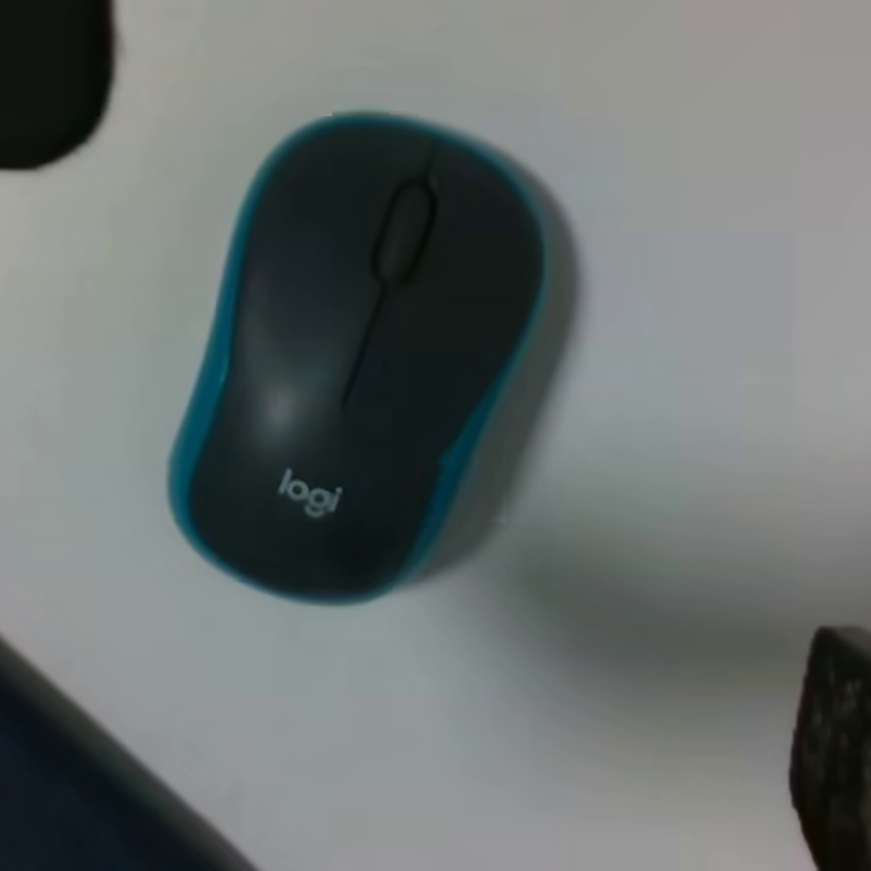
**Question:** Please tell me how far I should go up or down in the end effector's frame to center on the mouse. No need to be exact.
**Answer:** Up 3 cm.

**Question:** What's the remaining forward stroke to the mouse? No need to be exact.
**Answer:** 9 cm.

